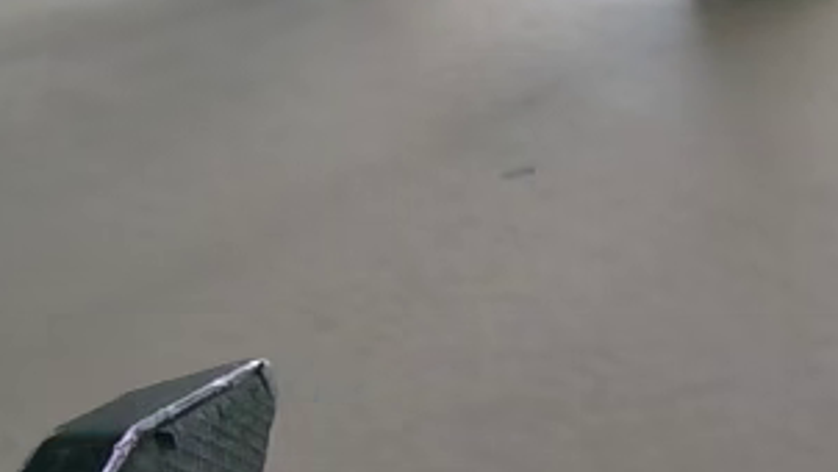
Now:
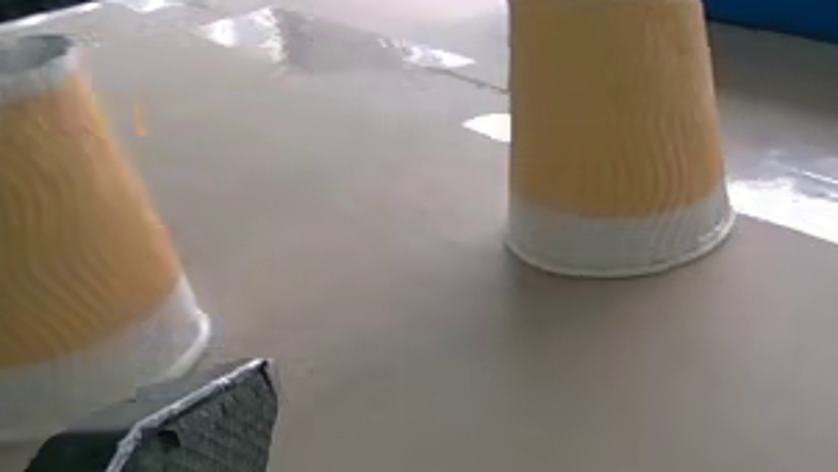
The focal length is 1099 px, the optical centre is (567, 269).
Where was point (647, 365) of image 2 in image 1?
[824, 50]
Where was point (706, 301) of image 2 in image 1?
out of view
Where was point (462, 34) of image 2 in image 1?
out of view
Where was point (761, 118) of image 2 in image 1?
out of view
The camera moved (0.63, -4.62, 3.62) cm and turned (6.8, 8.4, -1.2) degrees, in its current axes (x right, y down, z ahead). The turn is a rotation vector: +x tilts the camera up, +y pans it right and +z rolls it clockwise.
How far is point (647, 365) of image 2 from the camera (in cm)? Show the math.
Match in image 1: (824, 50)
Lens distortion: small
Without the rotation = (824, 50) rotated by (-6.8, -8.4, 1.2) degrees = (659, 190)
Shift in y = 190 - 365 = -175 px
Pixels from centre = 190 - 269 = -79 px
Depth = (focal length × move down - pixels from centre × move ahead) / shift = (1099 × (-4.62) - (-79) × 3.62) / (-175) = (-5077.38 - (-285.98)) / (-175) = -4791.4 / (-175) = 27.4 cm
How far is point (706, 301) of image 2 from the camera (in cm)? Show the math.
Match in image 1: out of view, so can't triangulate
Depth by eye ≈ 29.6 cm
